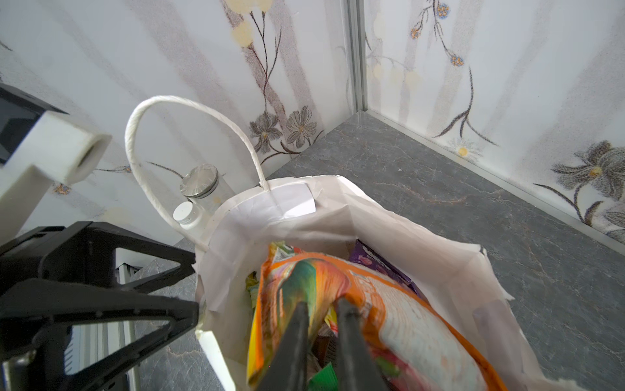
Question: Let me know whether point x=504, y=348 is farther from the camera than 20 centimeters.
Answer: No.

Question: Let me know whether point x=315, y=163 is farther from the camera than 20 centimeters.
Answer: Yes.

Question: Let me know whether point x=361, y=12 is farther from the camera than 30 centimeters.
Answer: Yes.

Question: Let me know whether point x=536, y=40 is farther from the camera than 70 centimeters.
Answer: No.

